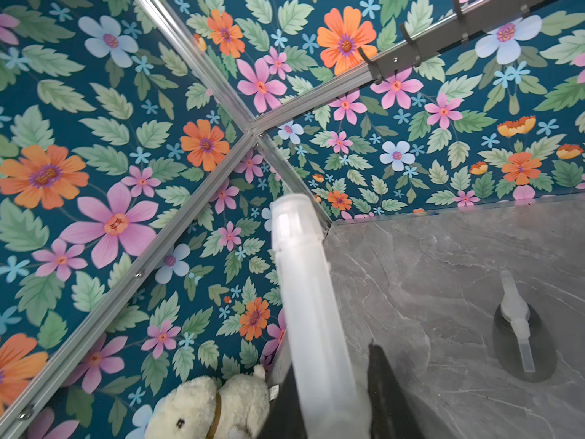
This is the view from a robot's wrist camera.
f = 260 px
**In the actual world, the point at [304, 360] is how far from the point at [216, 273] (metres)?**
About 0.633 m

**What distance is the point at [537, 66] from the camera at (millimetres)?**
About 357 mm

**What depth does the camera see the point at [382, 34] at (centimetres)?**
About 43.3 cm

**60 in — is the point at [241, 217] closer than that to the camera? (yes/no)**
Yes

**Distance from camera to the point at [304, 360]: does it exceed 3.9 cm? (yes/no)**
Yes

